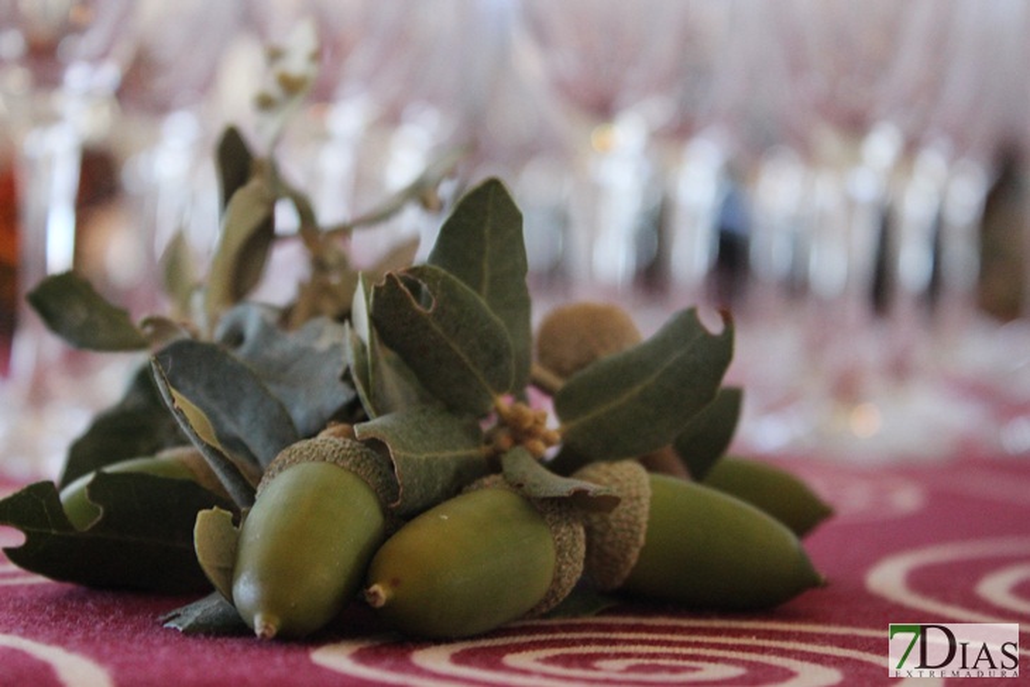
Q: Give me the direct distance from the green acorn located at x=689, y=545 to the leaf with hole located at x=645, y=390. (in m)
A: About 0.026 meters.
Q: Tell me the distance between the camera and the green acorn located at x=689, y=545. (in m)
A: About 0.302 meters.
Q: I'd like the distance from the camera to the acorn cap located at x=342, y=459. (in m)
A: About 0.271 meters.
